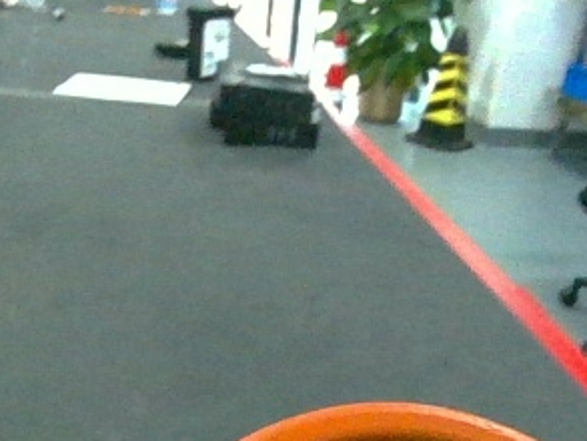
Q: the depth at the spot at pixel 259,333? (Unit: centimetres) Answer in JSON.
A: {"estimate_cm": 65.8}
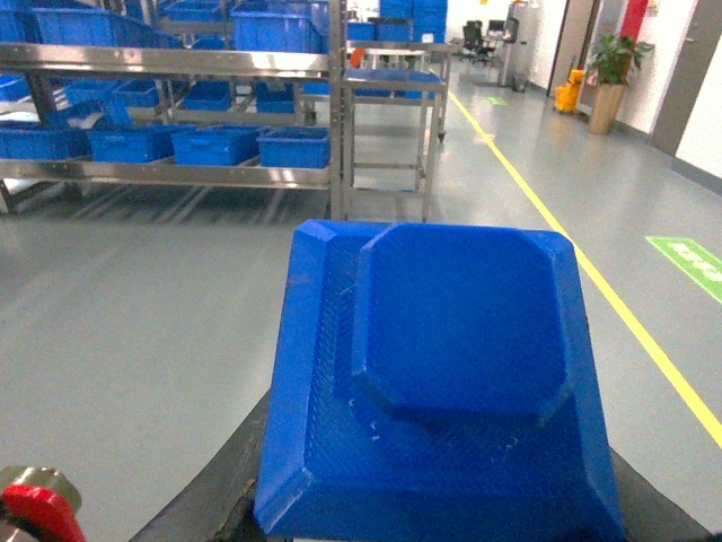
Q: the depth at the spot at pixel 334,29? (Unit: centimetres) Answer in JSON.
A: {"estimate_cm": 214.2}
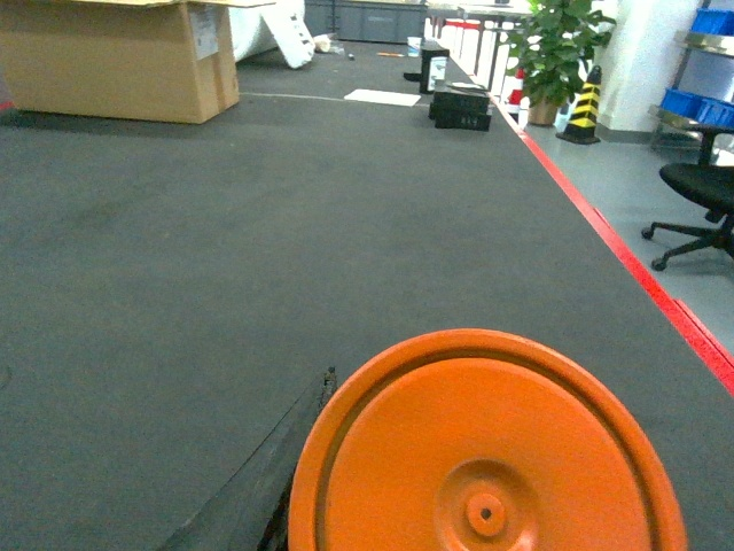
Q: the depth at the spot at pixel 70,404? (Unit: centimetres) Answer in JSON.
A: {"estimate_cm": 37.6}
